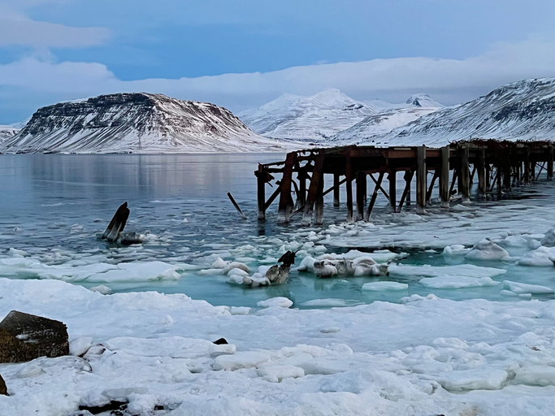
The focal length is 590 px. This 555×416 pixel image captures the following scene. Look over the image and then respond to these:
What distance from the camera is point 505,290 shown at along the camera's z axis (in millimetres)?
9400

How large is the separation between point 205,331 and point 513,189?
92.9ft

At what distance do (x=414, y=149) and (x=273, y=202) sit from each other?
8.61m

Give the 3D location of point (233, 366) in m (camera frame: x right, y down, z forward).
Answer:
(-0.42, 1.50, 5.59)

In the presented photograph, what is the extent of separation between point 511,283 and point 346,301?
277cm

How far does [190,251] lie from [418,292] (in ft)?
21.0

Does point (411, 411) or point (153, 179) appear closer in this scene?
point (411, 411)

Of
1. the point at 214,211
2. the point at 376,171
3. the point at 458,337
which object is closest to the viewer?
the point at 458,337

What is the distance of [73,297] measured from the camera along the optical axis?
872cm

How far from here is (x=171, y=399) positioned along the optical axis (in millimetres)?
4770

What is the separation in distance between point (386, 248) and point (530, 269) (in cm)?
356

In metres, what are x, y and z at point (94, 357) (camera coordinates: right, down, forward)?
(-1.82, 1.49, 5.85)

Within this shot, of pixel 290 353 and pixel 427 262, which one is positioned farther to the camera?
pixel 427 262

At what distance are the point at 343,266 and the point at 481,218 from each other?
9.48m

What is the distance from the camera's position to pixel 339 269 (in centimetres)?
1108

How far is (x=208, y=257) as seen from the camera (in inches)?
528

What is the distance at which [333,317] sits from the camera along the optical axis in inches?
309

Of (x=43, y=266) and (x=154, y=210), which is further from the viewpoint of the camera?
(x=154, y=210)

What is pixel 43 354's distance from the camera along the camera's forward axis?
571cm

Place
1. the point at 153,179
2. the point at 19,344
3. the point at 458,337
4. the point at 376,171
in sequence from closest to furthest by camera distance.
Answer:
the point at 19,344, the point at 458,337, the point at 376,171, the point at 153,179

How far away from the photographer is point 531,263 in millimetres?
11427

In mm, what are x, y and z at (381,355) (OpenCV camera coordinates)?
(1067, 1513, 6064)

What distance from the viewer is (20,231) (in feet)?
59.4
